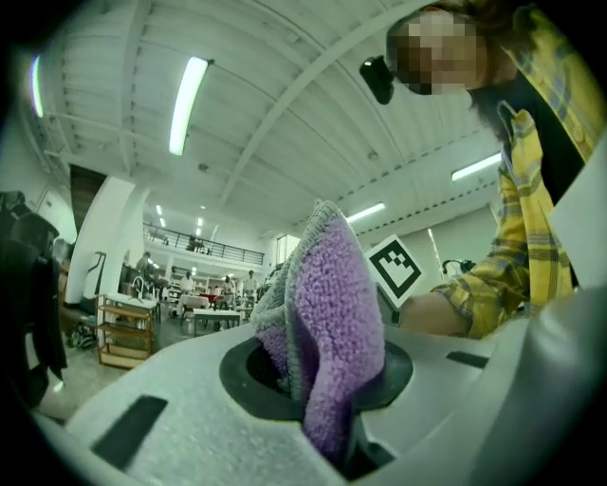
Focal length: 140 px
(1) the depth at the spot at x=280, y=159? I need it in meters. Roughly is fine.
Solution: 1.98 m
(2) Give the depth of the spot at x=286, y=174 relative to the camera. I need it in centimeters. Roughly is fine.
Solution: 227 cm
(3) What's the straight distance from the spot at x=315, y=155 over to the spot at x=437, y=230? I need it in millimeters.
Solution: 3850 mm
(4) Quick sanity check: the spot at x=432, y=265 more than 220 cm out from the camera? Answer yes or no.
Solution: Yes
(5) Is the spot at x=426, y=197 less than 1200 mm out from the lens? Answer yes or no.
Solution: No
